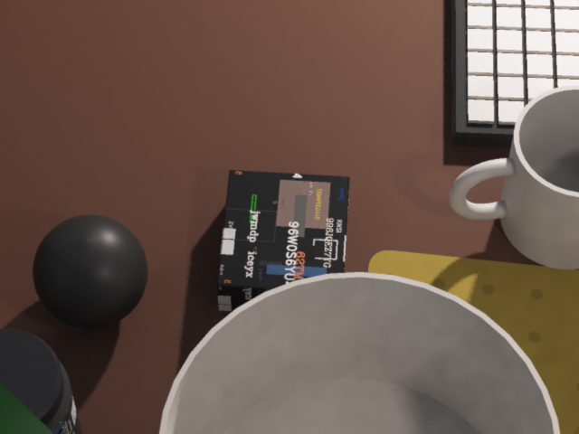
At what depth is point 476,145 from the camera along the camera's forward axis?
1068 millimetres

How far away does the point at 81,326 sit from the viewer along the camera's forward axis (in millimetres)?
974

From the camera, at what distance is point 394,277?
0.887 meters

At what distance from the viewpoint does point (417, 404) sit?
38.19 inches

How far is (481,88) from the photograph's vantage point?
42.31 inches

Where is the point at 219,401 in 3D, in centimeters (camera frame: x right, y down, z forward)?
(-3.8, 10.2, 92.9)

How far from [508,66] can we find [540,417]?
11.73 inches

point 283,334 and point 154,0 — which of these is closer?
point 283,334

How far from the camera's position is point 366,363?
96.3 centimetres

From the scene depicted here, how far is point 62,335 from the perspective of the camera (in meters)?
1.000

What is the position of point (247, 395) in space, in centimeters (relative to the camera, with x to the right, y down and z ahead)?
(-2.4, 10.1, 95.4)

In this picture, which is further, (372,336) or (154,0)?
(154,0)

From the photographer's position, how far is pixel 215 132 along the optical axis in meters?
1.078

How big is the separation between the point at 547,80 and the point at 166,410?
37.3cm

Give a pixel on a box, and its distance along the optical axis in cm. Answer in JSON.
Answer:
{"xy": [280, 231], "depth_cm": 100.1}

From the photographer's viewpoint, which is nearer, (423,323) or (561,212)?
(423,323)

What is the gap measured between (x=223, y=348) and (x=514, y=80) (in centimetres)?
30.3

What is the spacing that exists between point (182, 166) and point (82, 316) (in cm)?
14.4
